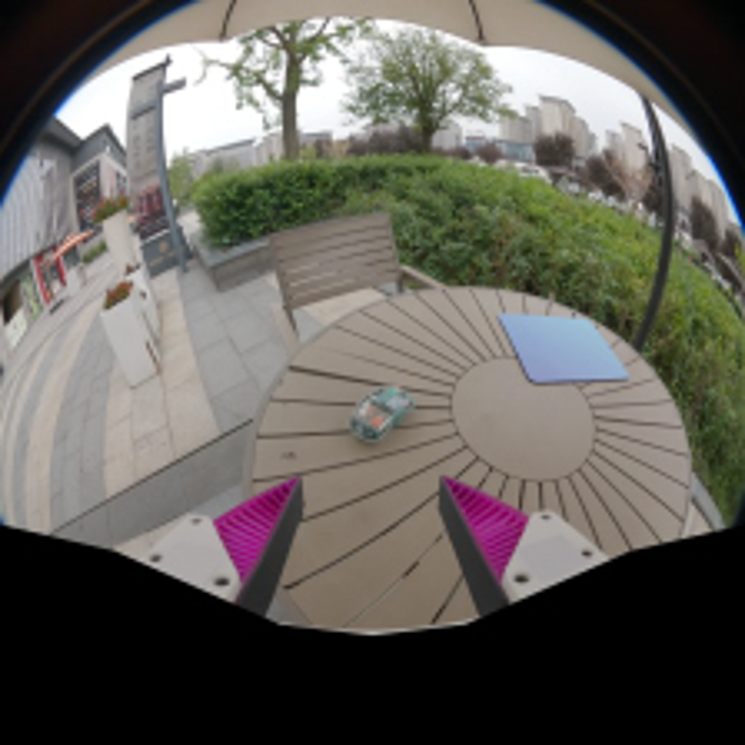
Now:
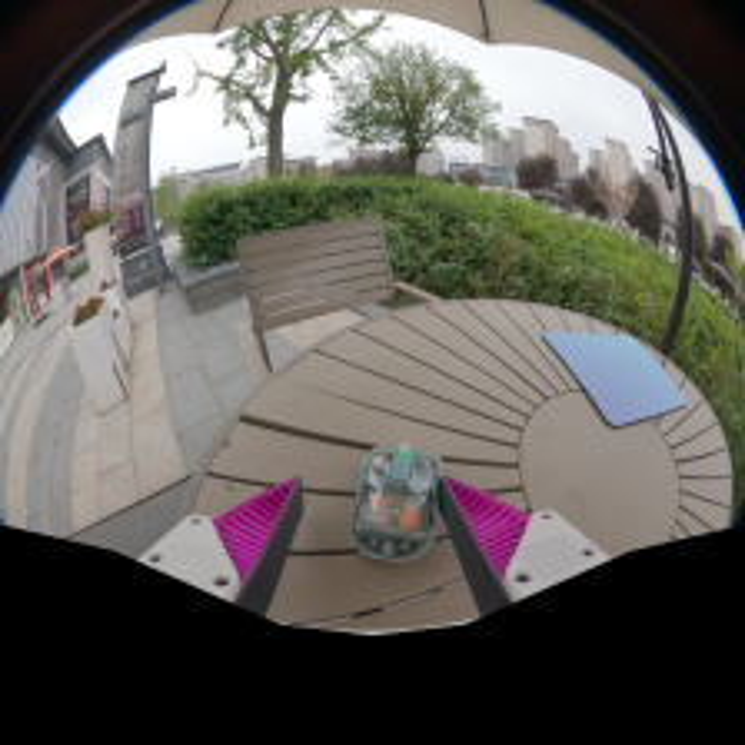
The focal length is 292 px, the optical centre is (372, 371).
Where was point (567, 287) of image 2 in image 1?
[565, 269]
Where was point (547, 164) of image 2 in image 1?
[563, 143]
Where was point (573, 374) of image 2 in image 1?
[512, 345]
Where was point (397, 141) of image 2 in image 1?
[411, 120]
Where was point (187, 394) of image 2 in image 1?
[218, 364]
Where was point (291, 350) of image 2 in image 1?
[314, 325]
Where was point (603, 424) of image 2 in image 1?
[526, 381]
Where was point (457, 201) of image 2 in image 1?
[468, 182]
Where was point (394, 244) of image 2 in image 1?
[407, 224]
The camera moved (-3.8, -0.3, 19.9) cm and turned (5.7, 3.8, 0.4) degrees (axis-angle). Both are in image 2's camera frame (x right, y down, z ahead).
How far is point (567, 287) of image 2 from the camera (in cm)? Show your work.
In image 1: (565, 269)
Lens distortion: too large to triangulate
Depth ≈ 138.0 cm
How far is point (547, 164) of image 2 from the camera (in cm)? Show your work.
In image 1: (563, 143)
Lens distortion: too large to triangulate
Depth ≈ 380.1 cm
